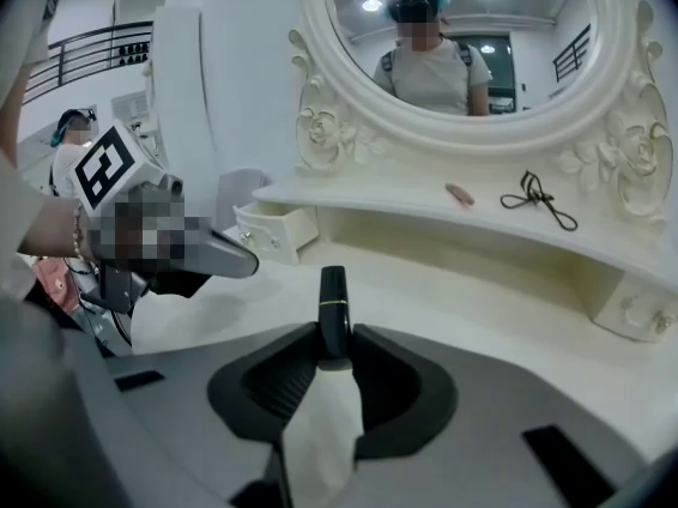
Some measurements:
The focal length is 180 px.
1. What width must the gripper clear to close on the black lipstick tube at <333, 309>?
Approximately 2.0 cm.
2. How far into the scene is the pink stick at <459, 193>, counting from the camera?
17.7 cm.
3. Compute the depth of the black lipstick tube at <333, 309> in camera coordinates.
The depth is 11.3 cm.
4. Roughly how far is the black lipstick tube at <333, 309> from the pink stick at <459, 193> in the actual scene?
I'd say 17.9 cm.
